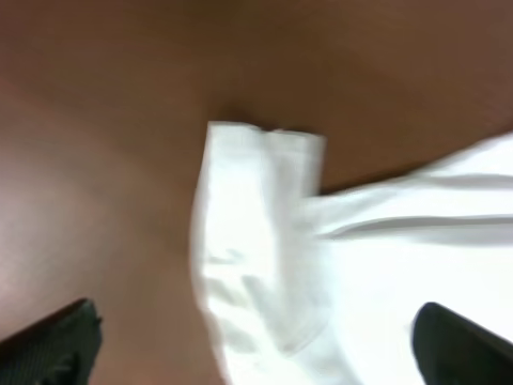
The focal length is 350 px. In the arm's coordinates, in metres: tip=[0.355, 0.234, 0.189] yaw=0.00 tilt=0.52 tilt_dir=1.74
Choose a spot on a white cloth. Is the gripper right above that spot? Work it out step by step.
White cloth: pixel (469, 235)
Where the gripper would land: (279, 254)
Error right in the picture ≈ 0.151 m
Error up in the picture ≈ 0.017 m
Picture right, in the arm's axes = (cos(yaw), sin(yaw)) = (cos(0.00), sin(0.00)) = (1.000, 0.000)
Picture up, in the arm's axes = (-sin(yaw), cos(yaw)) = (0.000, 1.000)
Move = error right * picture right + error up * picture up = 0.151 * (1.000, 0.000) + 0.017 * (0.000, 1.000) = (0.151, 0.017) m
New position = tip + move = (0.355, 0.234) + (0.151, 0.017) = (0.506, 0.251) m
Length of the move = sqrt(0.151^2 + 0.017^2) = 0.152 m
Lined up (within 0.02 m)? 0.152 >= 0.02, so no
